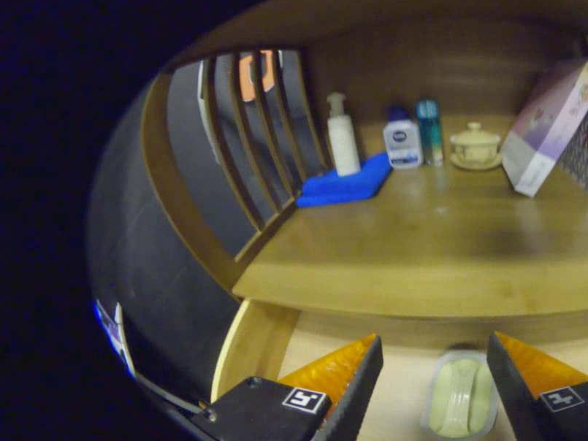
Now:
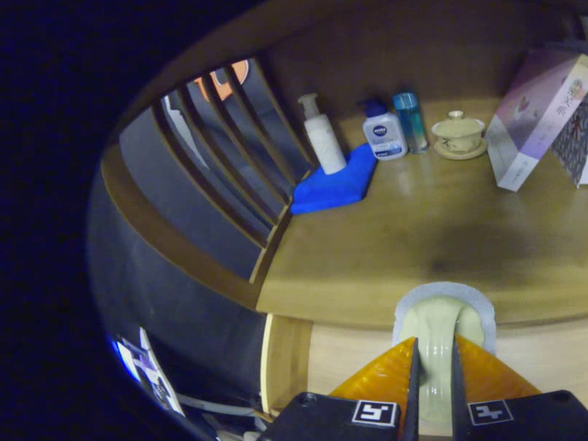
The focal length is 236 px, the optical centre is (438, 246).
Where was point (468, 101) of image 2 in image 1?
[486, 117]
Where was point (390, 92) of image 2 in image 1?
[414, 101]
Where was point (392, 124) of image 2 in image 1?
[412, 131]
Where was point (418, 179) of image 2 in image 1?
[431, 186]
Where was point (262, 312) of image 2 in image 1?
[238, 297]
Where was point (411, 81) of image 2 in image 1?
[434, 94]
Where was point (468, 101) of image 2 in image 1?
[485, 118]
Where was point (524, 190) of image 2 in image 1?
[539, 197]
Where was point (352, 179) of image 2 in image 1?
[365, 179]
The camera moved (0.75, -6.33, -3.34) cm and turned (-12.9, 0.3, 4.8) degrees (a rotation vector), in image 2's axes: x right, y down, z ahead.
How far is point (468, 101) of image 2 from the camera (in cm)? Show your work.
Same point in image 1: (485, 118)
Lens distortion: too large to triangulate
Depth by eye ~ 31.9 cm
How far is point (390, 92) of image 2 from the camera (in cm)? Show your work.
Same point in image 1: (414, 101)
Lens distortion: too large to triangulate
Depth by eye ~ 29.9 cm
